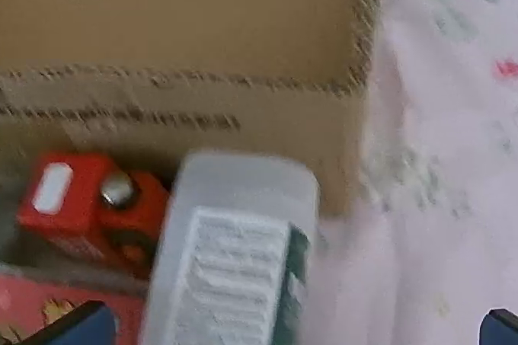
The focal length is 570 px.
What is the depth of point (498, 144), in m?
0.239
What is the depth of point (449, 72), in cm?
26.0
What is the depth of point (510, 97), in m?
0.253
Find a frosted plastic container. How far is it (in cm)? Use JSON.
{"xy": [227, 290], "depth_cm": 14.3}
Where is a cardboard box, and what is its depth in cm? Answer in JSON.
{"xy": [223, 22], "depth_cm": 25.9}
